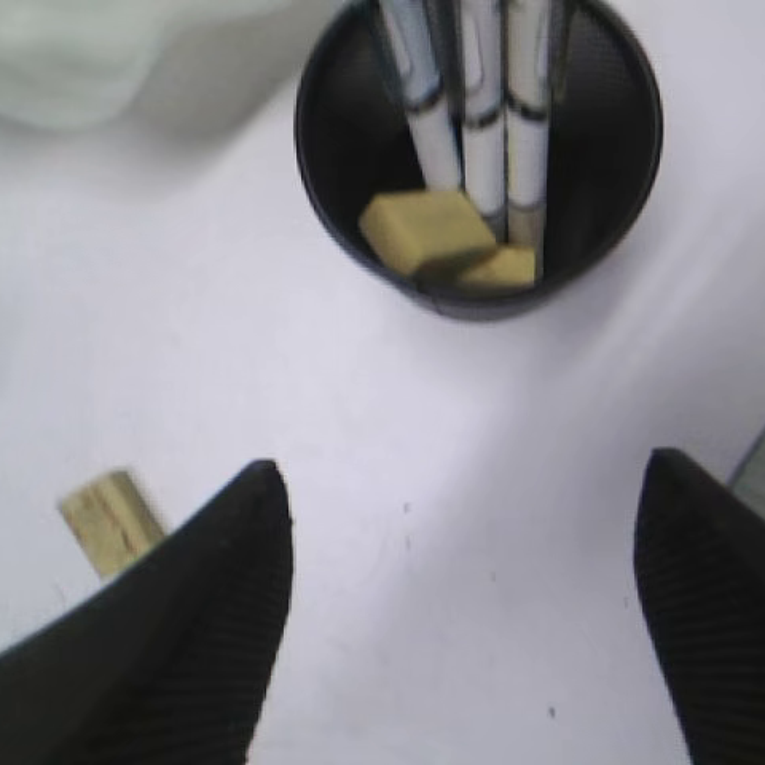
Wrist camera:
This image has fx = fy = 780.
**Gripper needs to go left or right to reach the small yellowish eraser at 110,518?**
That's left.

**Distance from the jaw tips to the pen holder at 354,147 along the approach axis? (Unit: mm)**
The pen holder at 354,147: 99 millimeters.

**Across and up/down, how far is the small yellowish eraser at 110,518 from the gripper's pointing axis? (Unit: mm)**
Move the gripper 113 millimeters left and 81 millimeters down.

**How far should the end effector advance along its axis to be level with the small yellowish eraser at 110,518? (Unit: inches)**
Around 4.5 inches forward.

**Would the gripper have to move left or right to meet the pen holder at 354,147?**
Left, judging by the image.

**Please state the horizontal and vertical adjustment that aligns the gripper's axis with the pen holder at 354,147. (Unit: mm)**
To center the pen holder at 354,147 on the tool axis, the gripper moves 26 millimeters left and 39 millimeters up.

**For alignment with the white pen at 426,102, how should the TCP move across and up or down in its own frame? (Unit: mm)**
The alignment correction needed for the white pen at 426,102 in the tool frame is 8 millimeters left and 50 millimeters up.

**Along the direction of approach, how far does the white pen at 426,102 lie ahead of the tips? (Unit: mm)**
That'd be 99 millimeters.

